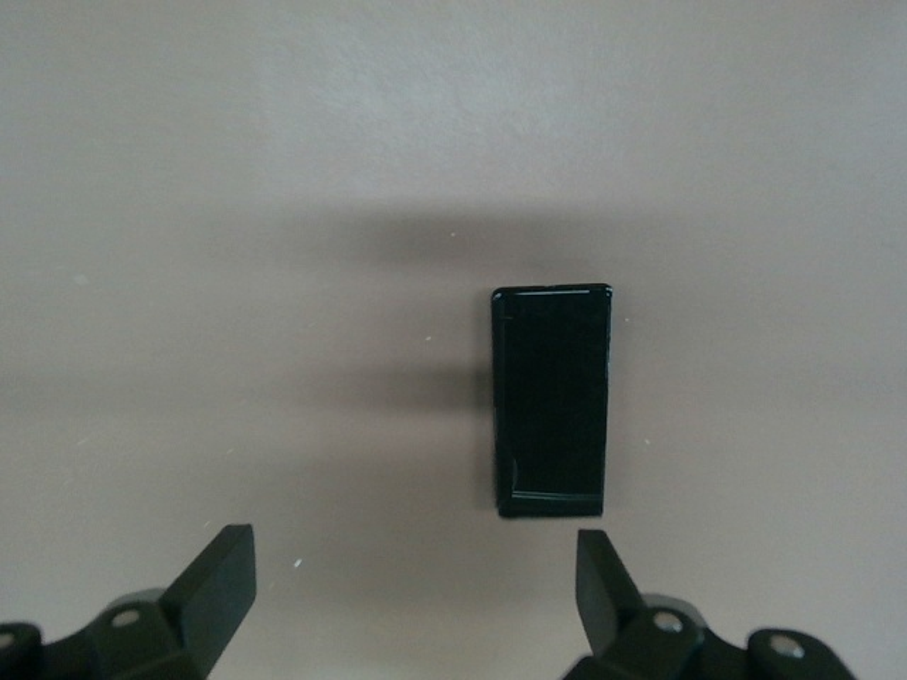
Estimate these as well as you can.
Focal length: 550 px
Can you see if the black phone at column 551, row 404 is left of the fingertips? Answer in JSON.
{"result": false}
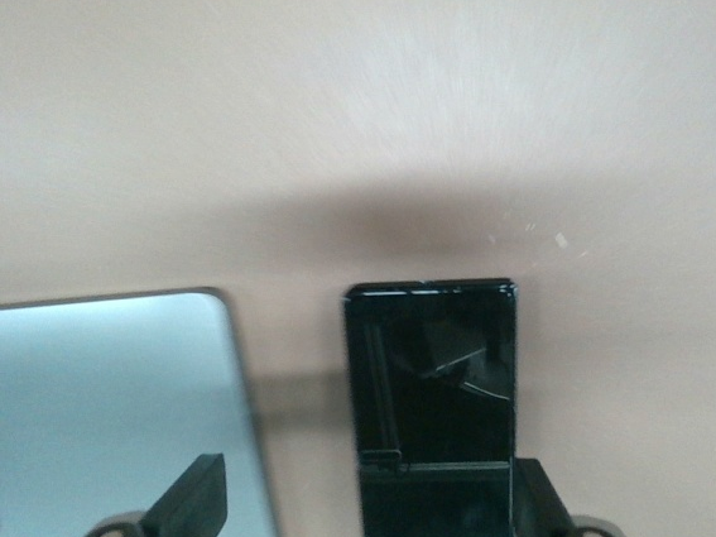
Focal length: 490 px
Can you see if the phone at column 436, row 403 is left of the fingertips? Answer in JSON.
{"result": false}
